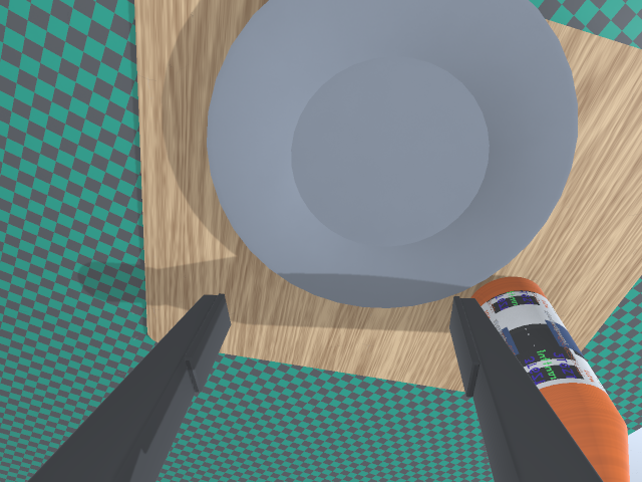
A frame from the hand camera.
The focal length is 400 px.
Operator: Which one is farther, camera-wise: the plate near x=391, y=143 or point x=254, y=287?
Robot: point x=254, y=287
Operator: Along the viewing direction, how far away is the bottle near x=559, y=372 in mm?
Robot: 193 mm
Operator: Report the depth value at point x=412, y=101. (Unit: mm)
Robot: 201 mm
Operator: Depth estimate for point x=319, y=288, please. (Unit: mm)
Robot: 258 mm
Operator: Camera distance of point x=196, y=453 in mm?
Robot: 399 mm
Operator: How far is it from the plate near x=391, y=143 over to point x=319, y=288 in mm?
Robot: 103 mm
